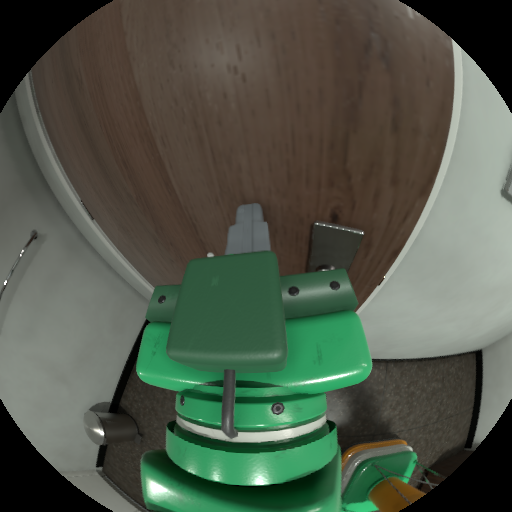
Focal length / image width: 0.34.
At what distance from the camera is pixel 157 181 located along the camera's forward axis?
0.558 ft

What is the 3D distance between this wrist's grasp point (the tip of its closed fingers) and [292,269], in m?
0.08

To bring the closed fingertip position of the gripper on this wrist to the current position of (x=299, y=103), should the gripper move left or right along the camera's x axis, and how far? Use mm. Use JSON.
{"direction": "right", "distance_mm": 29}

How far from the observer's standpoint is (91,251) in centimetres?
70.2

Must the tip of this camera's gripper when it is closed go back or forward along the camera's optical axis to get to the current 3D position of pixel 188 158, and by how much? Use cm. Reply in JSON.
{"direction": "back", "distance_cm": 2.2}

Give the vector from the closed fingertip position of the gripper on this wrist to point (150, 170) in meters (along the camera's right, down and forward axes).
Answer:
(-0.116, -0.063, 0.005)

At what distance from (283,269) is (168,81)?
221 millimetres

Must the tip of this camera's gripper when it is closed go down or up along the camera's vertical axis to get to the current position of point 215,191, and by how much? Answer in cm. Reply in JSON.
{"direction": "up", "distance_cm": 2.5}

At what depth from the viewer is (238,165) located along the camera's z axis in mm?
123

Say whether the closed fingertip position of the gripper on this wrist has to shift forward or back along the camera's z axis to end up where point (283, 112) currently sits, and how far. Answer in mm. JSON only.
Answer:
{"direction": "back", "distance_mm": 75}

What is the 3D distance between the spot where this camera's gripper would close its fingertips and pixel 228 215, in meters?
0.03

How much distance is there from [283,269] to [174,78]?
0.717 feet

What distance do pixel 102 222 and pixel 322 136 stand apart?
0.62m

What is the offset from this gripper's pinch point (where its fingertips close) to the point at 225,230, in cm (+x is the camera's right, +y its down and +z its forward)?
(-2.9, 0.6, 3.7)

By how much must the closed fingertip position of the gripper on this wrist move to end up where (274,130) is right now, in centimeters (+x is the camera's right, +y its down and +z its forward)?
(1.6, -4.5, -6.3)

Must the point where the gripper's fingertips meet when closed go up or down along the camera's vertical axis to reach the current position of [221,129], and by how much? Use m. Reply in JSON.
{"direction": "up", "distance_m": 0.056}

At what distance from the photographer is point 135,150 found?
14.1cm

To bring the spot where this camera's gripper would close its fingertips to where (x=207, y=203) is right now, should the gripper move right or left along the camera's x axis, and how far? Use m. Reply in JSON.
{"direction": "left", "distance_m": 0.045}

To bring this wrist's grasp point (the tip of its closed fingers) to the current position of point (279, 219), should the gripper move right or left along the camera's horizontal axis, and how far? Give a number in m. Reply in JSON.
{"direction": "right", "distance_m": 0.025}

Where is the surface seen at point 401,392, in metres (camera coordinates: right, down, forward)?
(0.953, 0.894, 0.616)
